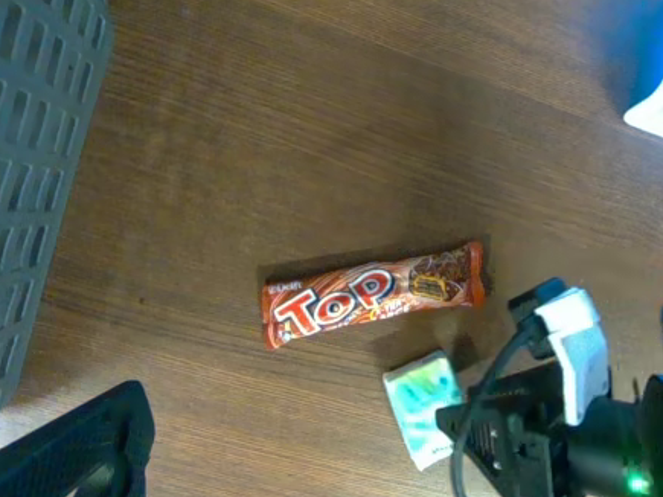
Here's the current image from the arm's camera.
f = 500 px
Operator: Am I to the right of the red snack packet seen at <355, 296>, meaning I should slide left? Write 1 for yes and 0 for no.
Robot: 1
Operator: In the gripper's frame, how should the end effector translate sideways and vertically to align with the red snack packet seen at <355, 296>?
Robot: Move the gripper 34 mm to the left and 140 mm down.
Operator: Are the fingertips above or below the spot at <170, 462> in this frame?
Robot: In the frame, the fingertips are above the spot at <170, 462>.
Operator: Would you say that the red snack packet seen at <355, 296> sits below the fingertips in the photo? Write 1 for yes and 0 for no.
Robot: 0.
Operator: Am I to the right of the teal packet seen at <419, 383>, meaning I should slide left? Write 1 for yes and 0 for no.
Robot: 0
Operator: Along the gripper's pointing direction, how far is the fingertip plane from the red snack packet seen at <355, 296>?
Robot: 250 mm more.
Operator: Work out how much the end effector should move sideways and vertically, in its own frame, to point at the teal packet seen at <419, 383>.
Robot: In the gripper frame, pointing the fingers straight at the teal packet seen at <419, 383> calls for a shift of 16 mm to the right and 205 mm down.
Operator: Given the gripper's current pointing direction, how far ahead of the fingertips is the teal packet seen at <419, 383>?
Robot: It's 226 mm.
